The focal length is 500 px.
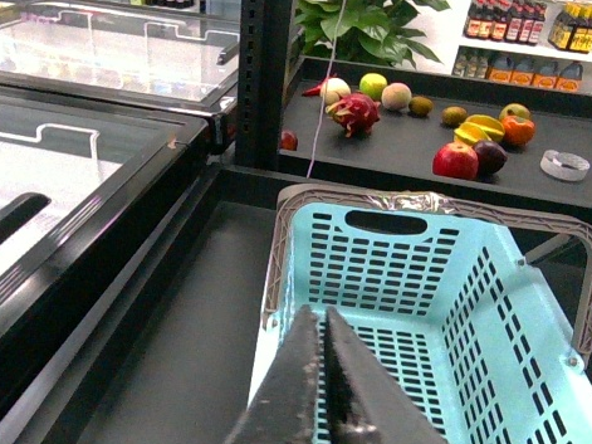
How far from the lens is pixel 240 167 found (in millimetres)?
972

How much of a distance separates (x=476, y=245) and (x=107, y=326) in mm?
482

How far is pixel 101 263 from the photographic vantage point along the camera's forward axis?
2.015 feet

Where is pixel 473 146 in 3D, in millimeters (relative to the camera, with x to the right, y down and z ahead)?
(425, -182, 1233)

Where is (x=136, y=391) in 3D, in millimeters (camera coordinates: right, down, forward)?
(-197, 209, 605)

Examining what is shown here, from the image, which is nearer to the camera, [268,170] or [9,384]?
[9,384]

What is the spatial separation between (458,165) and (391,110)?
431 millimetres

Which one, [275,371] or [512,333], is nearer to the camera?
[275,371]

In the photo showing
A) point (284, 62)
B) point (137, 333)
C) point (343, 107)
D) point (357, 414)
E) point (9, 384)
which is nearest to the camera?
point (357, 414)

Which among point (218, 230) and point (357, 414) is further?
point (218, 230)

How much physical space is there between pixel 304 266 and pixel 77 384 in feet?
1.082

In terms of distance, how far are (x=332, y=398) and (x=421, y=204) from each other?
1.265 ft

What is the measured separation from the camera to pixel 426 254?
680mm

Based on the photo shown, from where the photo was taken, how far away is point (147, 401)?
0.595m

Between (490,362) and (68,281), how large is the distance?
0.488 metres

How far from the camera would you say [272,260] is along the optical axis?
0.454 m

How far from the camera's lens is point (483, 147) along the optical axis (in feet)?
3.879

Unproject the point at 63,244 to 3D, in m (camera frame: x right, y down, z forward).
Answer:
(-0.276, 0.027, 0.579)

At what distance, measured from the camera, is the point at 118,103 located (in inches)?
37.83

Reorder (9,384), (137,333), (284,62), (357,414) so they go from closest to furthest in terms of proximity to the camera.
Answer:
(357,414)
(9,384)
(137,333)
(284,62)

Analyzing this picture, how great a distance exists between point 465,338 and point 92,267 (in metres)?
0.478

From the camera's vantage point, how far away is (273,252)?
17.92 inches

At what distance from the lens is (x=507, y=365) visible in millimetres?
547
